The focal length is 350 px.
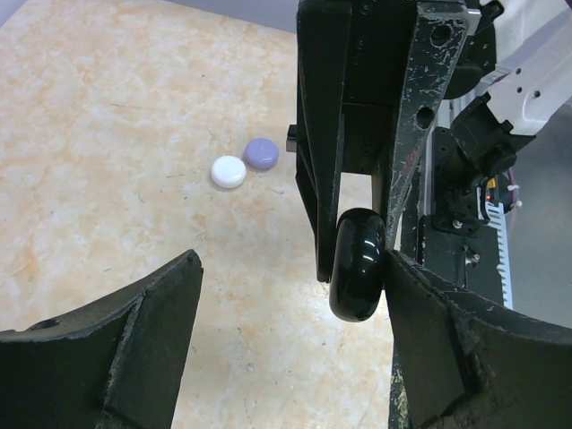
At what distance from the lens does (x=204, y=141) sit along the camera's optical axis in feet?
1.74

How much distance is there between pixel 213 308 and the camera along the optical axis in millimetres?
418

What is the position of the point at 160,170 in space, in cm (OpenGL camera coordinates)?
(-17.8, 6.2, -49.6)

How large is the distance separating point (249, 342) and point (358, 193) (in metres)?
0.26

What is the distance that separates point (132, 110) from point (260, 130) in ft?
0.65

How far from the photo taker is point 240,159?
52.2 centimetres

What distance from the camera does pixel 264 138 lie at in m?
0.52

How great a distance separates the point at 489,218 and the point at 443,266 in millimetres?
113

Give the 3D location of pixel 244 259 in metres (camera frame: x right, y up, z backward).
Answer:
(-0.053, -0.058, -0.451)

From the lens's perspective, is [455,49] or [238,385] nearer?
[455,49]

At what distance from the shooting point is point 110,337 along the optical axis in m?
0.07

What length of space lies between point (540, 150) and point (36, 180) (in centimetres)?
79.6

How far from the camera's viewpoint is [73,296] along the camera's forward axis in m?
0.40

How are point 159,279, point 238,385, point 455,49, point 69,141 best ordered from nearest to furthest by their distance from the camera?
point 159,279
point 455,49
point 238,385
point 69,141

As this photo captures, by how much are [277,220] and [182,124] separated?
0.708ft

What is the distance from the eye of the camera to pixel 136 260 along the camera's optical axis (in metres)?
0.43

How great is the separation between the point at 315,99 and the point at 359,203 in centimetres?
37.3

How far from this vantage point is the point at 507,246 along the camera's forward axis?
507 mm

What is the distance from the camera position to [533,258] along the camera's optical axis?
502 millimetres

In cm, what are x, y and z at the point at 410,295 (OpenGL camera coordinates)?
(4.0, -2.6, -11.1)

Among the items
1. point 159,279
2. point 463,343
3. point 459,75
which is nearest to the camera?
point 463,343

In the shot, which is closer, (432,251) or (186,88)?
(432,251)

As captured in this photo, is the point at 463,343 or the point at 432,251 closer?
the point at 463,343
